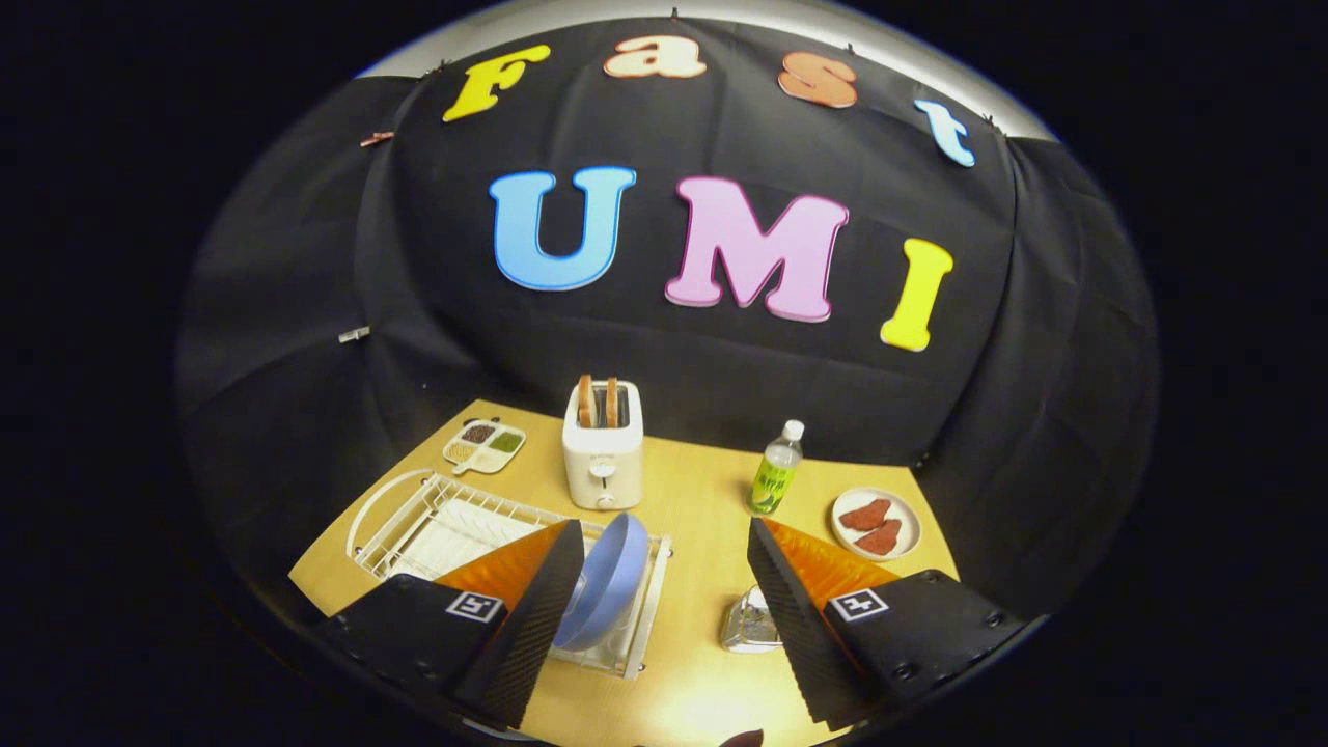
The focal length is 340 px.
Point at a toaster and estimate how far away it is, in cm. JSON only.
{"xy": [602, 449], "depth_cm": 45.9}
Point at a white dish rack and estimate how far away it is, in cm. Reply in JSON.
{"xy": [453, 520], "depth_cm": 42.6}
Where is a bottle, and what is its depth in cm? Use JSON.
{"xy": [781, 458], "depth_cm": 48.5}
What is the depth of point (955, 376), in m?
0.712
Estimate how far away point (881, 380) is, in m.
0.726
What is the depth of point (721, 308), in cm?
67.3
